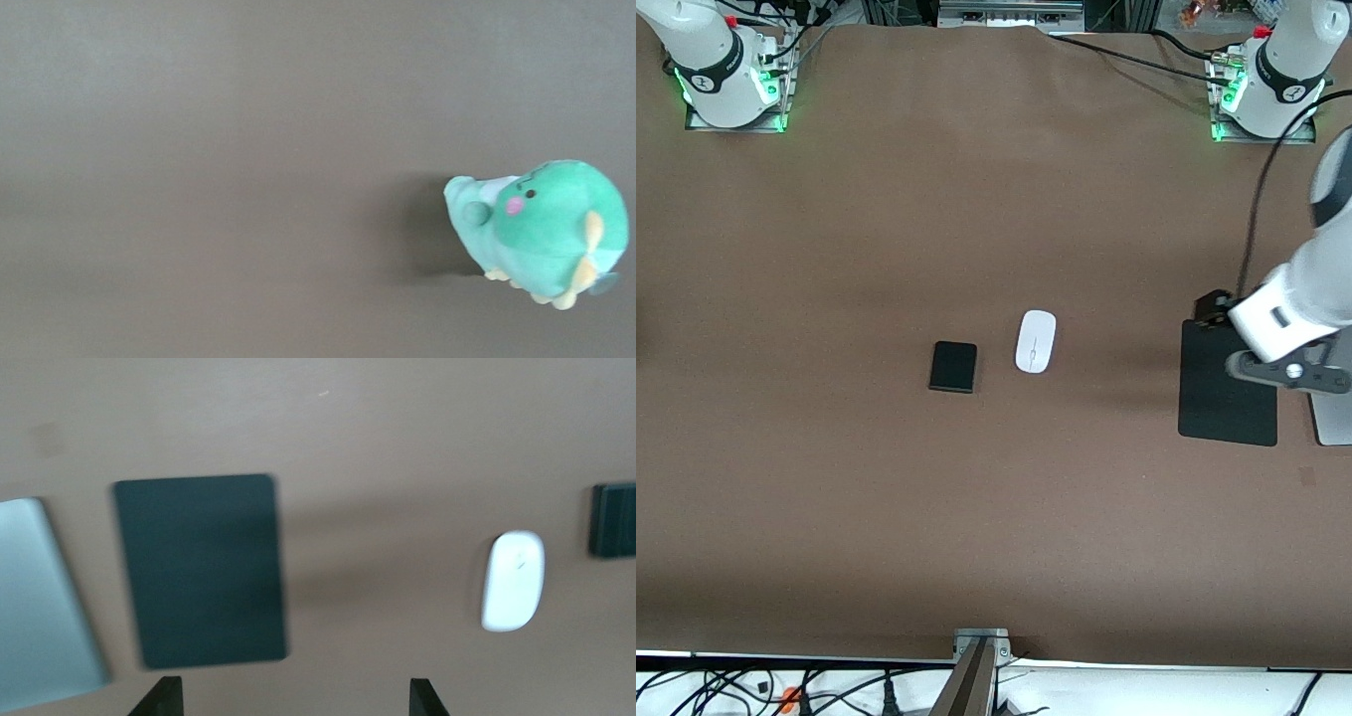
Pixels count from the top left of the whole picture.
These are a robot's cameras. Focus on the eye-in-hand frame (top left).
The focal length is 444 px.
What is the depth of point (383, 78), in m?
0.51
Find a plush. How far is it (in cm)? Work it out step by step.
Pixel: (545, 230)
Edges: (530, 171), (552, 305)
Apparent span = √((552 − 530)² + (305 − 171)²) = 136 px
Real span ≈ 12.6 cm
Depth = focal length × real span / apparent span = 444 × 12.6 / 136 = 41.1 cm
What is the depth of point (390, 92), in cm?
51.2
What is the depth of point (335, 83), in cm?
51.2
